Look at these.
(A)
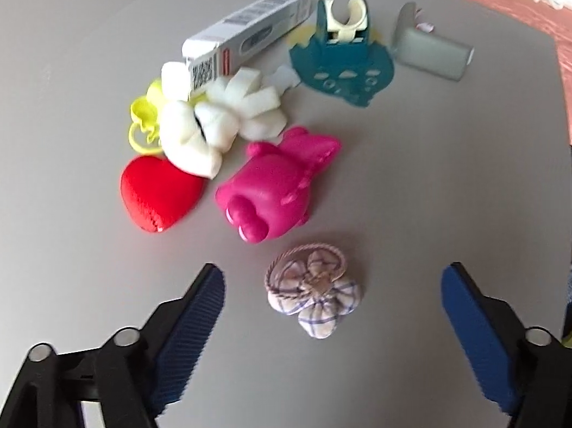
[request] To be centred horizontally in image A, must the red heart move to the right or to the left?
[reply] right
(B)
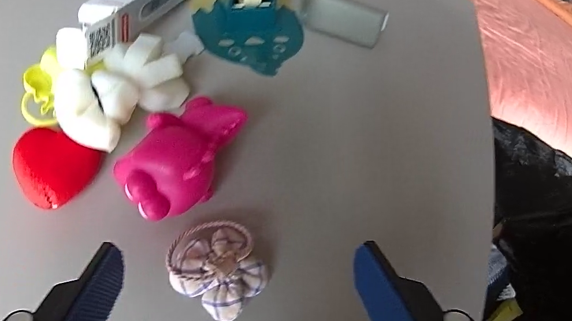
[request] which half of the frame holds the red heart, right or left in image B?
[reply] left
